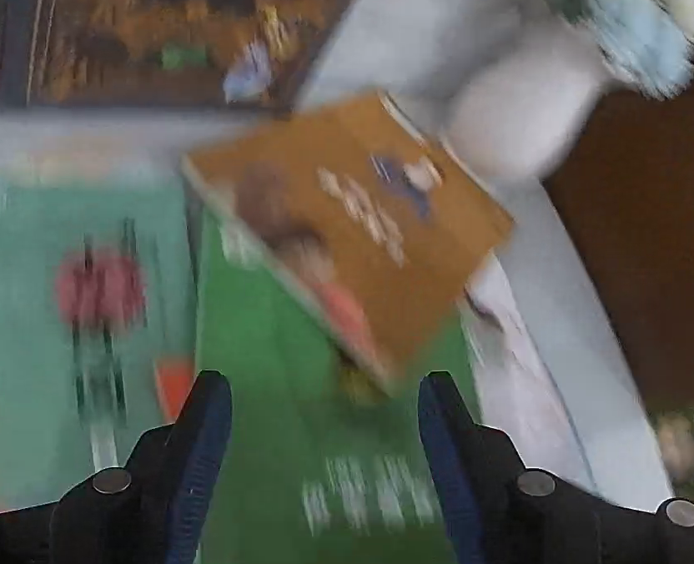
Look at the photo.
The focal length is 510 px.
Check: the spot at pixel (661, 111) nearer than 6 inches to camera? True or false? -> False.
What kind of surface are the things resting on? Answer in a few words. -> A pale, whitish tabletop
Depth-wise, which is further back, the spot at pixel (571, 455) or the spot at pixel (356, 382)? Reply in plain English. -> The spot at pixel (571, 455), by depth.
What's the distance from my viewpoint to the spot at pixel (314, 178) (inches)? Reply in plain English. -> That's 12.2 inches.
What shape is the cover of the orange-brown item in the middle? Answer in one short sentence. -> Its cover is rectangular.
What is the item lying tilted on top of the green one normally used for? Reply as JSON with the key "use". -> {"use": "reading"}
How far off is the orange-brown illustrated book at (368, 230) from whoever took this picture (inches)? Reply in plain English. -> 12.3 inches.
